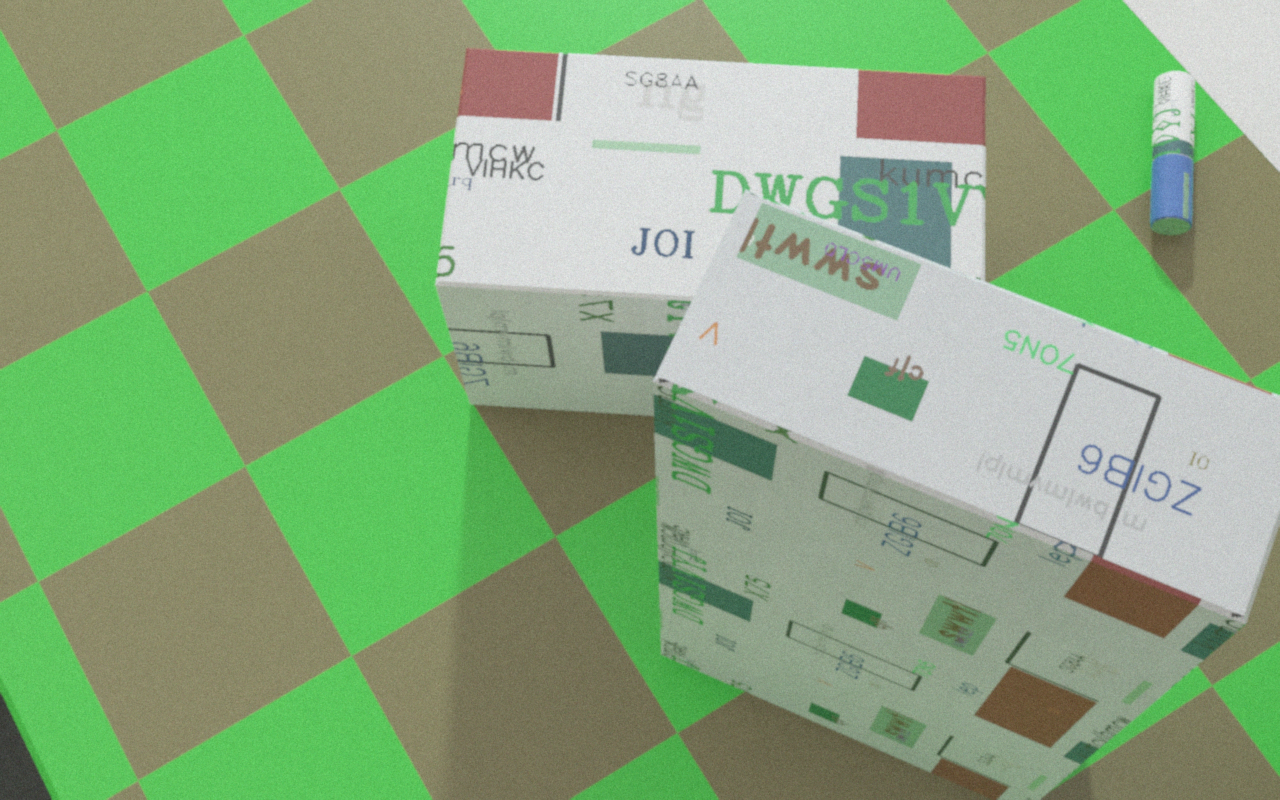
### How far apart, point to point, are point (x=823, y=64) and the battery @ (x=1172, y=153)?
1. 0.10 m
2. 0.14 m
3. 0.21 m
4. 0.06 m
1

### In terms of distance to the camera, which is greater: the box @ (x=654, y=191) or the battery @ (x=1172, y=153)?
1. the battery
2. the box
1

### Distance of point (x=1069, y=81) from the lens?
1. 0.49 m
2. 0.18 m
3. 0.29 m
1

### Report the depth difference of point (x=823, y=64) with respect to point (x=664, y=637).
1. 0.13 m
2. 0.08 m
2

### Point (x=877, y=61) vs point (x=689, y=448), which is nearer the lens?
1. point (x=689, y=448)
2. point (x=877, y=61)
1

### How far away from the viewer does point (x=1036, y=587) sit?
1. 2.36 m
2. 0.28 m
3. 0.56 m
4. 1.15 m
2

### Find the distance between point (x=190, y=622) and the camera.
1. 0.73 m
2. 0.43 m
2

